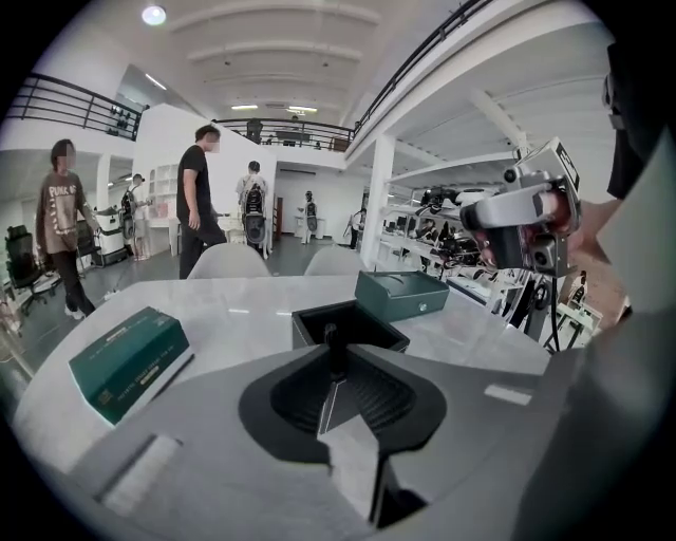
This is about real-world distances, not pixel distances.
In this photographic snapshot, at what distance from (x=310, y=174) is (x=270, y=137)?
1.700m

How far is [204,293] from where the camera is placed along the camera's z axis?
0.370 metres

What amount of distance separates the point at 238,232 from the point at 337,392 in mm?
3451

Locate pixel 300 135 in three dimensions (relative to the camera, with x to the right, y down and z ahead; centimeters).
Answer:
(-112.0, -397.6, 392.9)

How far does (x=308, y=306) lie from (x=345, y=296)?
0.129 metres

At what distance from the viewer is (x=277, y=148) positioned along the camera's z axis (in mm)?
3695

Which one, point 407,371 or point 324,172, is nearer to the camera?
point 407,371

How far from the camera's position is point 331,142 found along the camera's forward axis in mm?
4159

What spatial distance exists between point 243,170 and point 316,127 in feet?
9.728

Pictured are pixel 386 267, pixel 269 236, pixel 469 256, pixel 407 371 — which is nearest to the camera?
pixel 407 371

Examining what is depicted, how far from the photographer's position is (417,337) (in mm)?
317

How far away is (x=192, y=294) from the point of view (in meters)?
0.351

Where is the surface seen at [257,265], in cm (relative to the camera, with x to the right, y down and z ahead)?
(-34.9, -0.8, 64.9)

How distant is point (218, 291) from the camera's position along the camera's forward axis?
394mm

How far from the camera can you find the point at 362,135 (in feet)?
9.153

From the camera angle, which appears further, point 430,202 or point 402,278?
point 430,202

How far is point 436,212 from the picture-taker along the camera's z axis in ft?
4.050

